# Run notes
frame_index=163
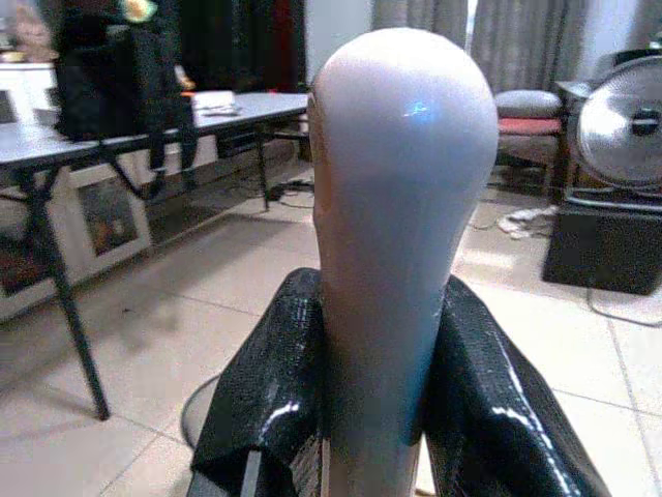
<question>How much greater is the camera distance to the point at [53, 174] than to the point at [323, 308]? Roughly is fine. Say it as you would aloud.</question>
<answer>Thirty-four inches</answer>
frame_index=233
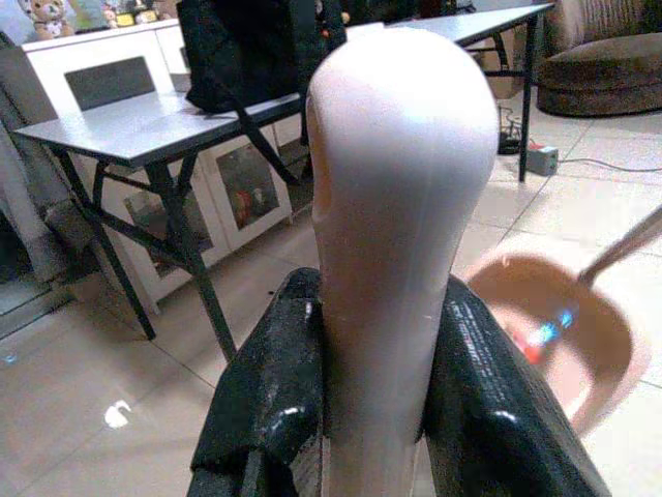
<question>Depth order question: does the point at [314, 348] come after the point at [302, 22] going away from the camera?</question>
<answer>No</answer>
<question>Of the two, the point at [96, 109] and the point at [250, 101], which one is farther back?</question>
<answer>The point at [96, 109]</answer>
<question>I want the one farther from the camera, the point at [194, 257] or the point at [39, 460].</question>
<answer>The point at [39, 460]</answer>
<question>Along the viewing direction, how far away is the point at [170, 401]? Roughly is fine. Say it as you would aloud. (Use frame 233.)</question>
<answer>Forty inches</answer>
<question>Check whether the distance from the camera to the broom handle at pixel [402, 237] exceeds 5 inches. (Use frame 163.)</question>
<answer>No</answer>
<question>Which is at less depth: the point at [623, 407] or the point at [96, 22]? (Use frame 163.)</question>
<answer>The point at [96, 22]</answer>
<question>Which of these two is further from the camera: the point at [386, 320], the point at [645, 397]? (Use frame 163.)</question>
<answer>The point at [645, 397]</answer>
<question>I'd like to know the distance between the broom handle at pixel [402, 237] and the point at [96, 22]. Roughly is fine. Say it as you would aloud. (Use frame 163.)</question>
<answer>Forty-one inches</answer>
